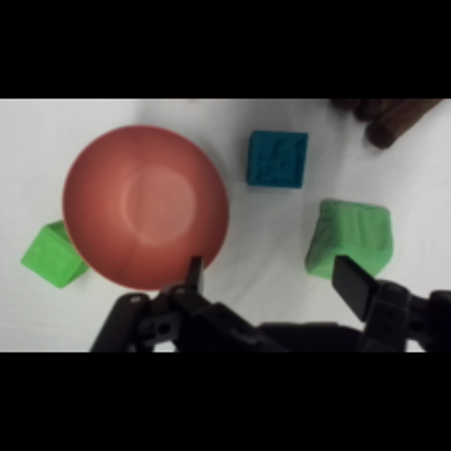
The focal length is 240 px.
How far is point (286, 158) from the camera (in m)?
0.250
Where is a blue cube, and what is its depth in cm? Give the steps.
Location: (276, 160)
Edge pixels: (248, 158), (304, 161)
Size in the image = sqrt((304 - 248)^2 + (161 - 158)^2) = 56 px
Actual size: about 5.8 cm
Distance = focal length * actual size / size in the image = 240 * 5.8 / 56 = 24.9 cm
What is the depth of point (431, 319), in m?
0.102
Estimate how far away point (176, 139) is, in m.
0.249
